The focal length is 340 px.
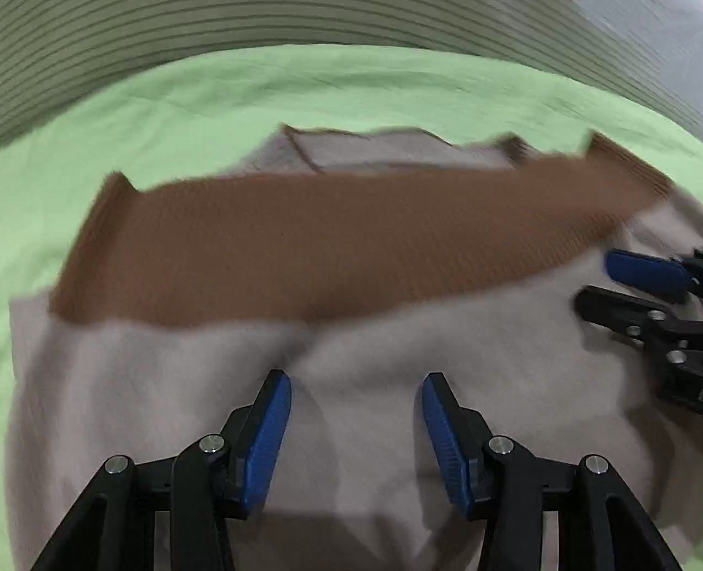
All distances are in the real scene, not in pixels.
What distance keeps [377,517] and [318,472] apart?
0.025 metres

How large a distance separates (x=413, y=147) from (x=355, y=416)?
0.139 m

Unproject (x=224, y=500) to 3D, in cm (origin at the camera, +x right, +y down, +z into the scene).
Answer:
(-2.9, 4.9, 6.3)

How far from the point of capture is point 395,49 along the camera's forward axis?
191 millimetres

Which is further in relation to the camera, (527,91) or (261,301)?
(527,91)

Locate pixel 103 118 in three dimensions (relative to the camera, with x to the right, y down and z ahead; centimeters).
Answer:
(-18.0, -12.1, 17.3)

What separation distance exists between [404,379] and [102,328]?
0.126 m

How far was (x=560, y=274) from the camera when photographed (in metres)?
0.135

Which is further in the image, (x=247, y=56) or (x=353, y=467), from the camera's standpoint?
(x=247, y=56)

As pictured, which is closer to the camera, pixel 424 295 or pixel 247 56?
pixel 424 295

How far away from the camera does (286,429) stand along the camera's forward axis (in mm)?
104

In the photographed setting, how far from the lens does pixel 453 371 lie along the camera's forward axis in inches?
4.53

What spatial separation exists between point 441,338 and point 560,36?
274 mm

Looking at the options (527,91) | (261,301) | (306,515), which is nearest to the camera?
(306,515)

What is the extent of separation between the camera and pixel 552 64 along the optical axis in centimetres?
20.3

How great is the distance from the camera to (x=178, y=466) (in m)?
0.065

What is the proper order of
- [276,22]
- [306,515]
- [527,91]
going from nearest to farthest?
[306,515] → [276,22] → [527,91]

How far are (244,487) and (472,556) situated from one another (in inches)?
3.24

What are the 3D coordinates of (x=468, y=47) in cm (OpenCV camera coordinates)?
(8.7, -17.9, 19.7)

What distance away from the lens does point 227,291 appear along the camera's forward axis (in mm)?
124

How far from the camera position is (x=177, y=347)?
4.51 inches

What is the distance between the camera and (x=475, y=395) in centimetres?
11.1
